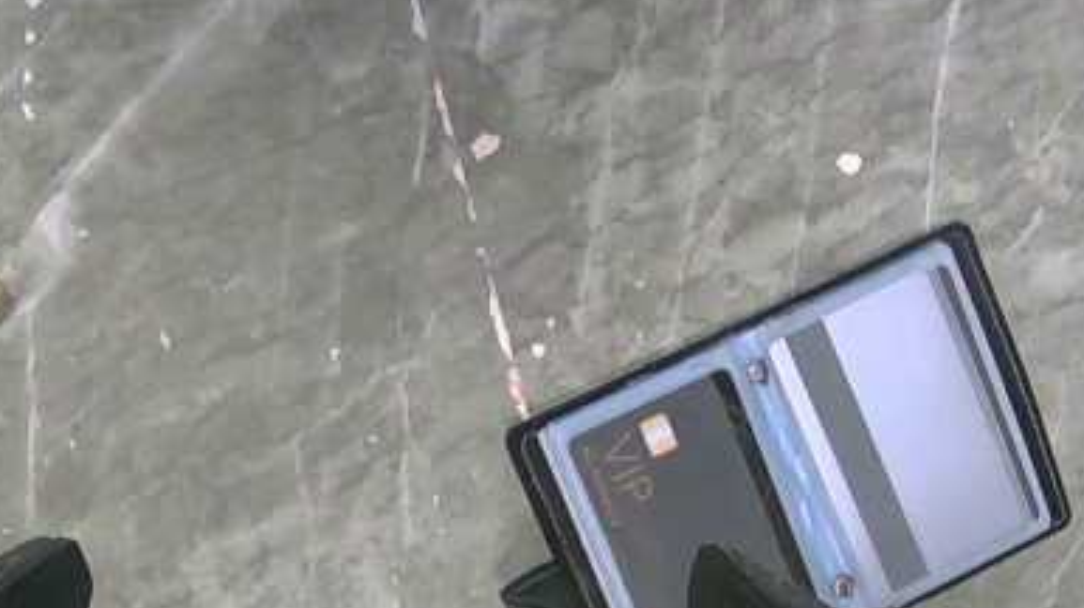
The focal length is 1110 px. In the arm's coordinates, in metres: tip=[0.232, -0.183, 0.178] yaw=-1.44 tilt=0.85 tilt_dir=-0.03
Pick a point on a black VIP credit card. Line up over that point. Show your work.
Black VIP credit card: at (671, 471)
Going straight down, the gripper lands at: (337, 481)
Gap right in the picture ≈ 0.095 m
Gap up in the picture ≈ 0.003 m
Picture right, in the arm's axes = (cos(yaw), sin(yaw)) = (cos(-1.44), sin(-1.44)) = (0.130, -0.991)
Picture up, in the arm's axes = (-sin(yaw), cos(yaw)) = (0.991, 0.130)
Move = gap right × picture right + gap up × picture up = 0.095 × (0.130, -0.991) + 0.003 × (0.991, 0.130) = (0.015, -0.094) m
New position = tip + move = (0.232, -0.183) + (0.015, -0.094) = (0.247, -0.277) m
Distance to move = √(0.015² + (-0.094)²) = 0.095 m
Lined up before moving (within 0.02 m)? 0.095 ≥ 0.02, so no
